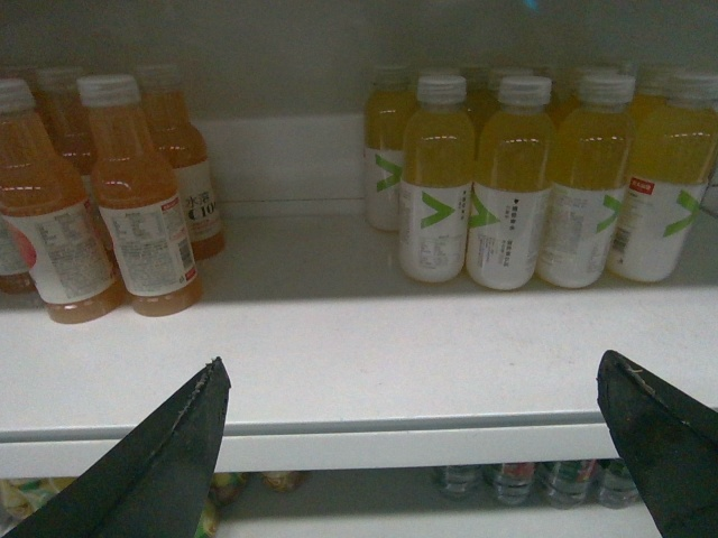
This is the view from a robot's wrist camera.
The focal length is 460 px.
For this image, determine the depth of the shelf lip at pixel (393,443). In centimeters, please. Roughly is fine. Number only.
31

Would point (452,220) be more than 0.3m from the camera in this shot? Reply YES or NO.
YES

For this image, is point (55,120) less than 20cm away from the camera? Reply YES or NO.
NO

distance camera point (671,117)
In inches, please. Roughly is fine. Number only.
15

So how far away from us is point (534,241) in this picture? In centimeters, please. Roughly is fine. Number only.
41

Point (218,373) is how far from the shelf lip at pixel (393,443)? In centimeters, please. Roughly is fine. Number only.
24

